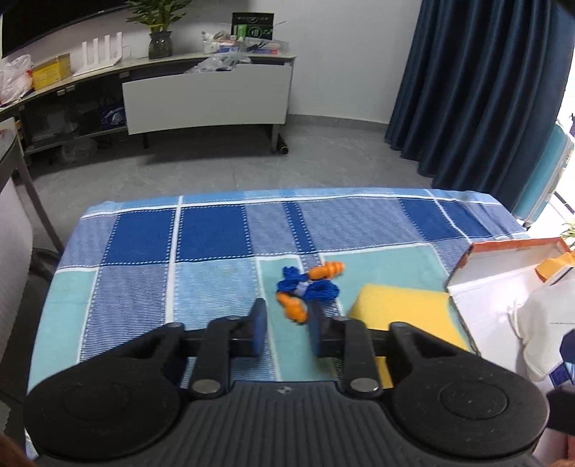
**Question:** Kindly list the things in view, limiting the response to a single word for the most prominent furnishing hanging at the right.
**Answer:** Curtain

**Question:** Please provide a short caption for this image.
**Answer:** Robot gripper above a patchwork-patterned tabletop

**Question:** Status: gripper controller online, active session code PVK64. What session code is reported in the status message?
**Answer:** The reported session code is PVK64.

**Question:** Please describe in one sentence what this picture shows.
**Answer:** A black gripper is positioned over a table with a blue patchwork-patterned cloth, on which lie a small orange and blue object, a yellow block and an open box, with a desk and a dark blue curtain in the background.

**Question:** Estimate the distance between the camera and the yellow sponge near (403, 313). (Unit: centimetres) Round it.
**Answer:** ~15 cm.

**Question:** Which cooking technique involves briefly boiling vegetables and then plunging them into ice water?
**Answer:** Blanching

